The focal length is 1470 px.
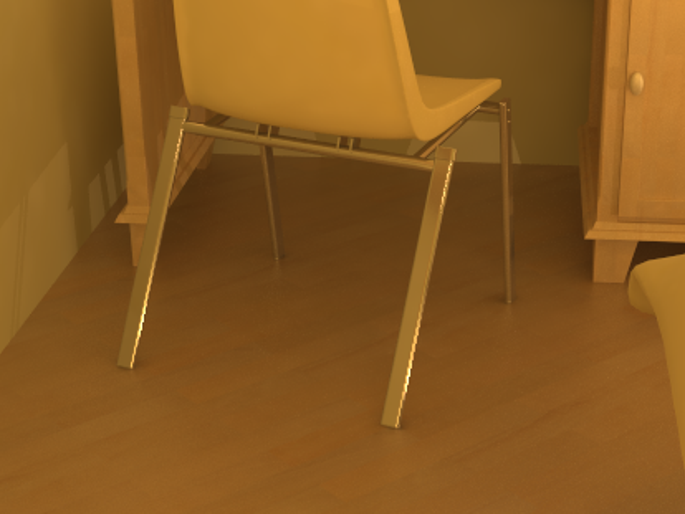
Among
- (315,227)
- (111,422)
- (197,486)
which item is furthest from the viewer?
(315,227)

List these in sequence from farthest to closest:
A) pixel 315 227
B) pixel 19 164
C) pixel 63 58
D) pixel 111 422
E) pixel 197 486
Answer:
pixel 315 227
pixel 63 58
pixel 19 164
pixel 111 422
pixel 197 486

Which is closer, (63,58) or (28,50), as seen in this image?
(28,50)

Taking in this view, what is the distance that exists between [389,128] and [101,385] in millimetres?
646

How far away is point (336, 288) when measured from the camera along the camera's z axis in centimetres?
282

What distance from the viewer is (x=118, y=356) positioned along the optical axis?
8.34ft

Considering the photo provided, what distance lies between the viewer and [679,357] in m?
1.72

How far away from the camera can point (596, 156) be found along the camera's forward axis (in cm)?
313

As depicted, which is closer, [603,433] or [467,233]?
[603,433]

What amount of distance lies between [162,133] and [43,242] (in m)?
0.34

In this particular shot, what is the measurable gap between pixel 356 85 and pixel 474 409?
0.55 meters

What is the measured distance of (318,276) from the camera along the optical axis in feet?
9.43

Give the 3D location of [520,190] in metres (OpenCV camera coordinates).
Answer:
(0.40, -0.15, 3.30)

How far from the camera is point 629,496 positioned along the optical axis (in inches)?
83.3

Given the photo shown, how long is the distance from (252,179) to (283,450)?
1223 millimetres

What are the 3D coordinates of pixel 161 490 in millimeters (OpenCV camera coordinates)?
(-261, 340, 2175)

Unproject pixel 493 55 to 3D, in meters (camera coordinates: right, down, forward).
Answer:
(0.35, -0.47, 3.37)

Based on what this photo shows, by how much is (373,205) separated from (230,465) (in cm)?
110

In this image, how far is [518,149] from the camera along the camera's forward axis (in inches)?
136

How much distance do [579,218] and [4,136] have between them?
4.01ft

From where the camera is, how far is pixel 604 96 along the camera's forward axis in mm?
2681

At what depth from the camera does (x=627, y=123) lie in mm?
2683

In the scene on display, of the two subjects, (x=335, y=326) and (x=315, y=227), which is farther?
(x=315, y=227)
